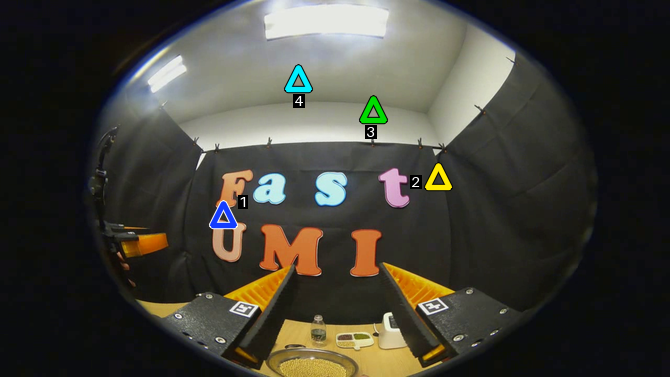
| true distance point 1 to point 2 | 127.0 cm |
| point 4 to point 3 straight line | 100.4 cm |
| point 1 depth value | 81.9 cm |
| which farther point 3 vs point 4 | point 3 |
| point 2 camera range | 81.8 cm |
